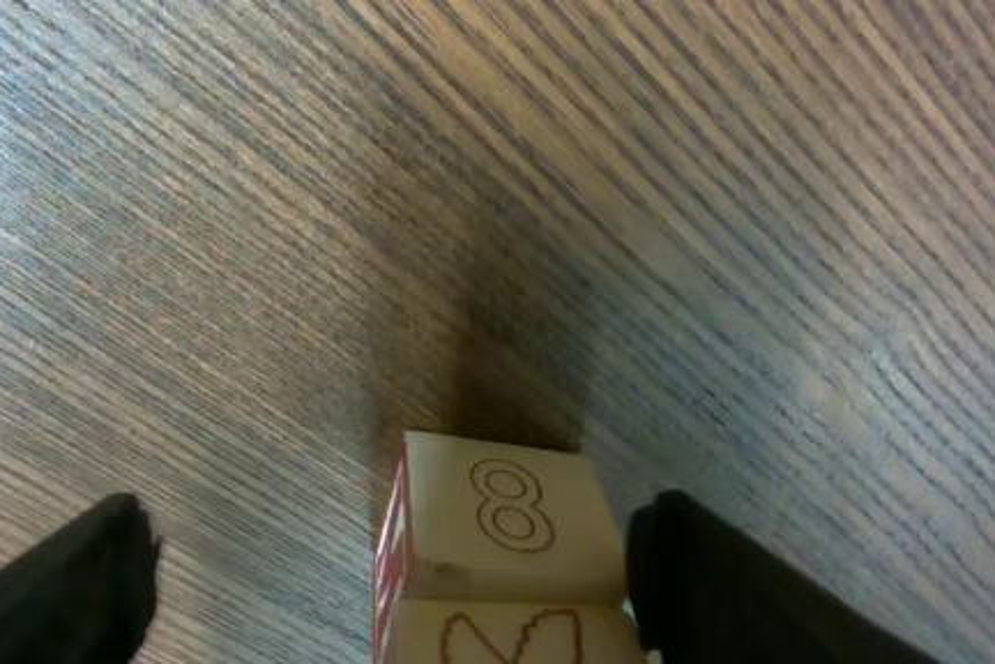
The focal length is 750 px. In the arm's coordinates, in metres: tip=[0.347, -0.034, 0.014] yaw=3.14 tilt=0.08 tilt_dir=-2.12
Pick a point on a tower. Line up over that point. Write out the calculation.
Tower: pixel (505, 545)
Spot straight below the gripper: (392, 481)
Offset right in the picture ≈ 0.015 m
Offset up in the picture ≈ -0.005 m
Picture right, in the arm's axes = (cos(yaw), sin(yaw)) = (cos(3.14), sin(3.14)) = (-1.000, 0.002)
Picture up, in the arm's axes = (-sin(yaw), cos(yaw)) = (-0.002, -1.000)
Move = offset right × picture right + offset up × picture up = 0.015 × (-1.000, 0.002) + (-0.005) × (-0.002, -1.000) = (-0.015, 0.005) m
Goal = tip + move = (0.347, -0.034) + (-0.015, 0.005) = (0.332, -0.029) m
Distance to move = √((-0.015)² + 0.005²) = 0.016 m
Lined up before the move (within 0.02 m)? 0.016 < 0.02, so yes
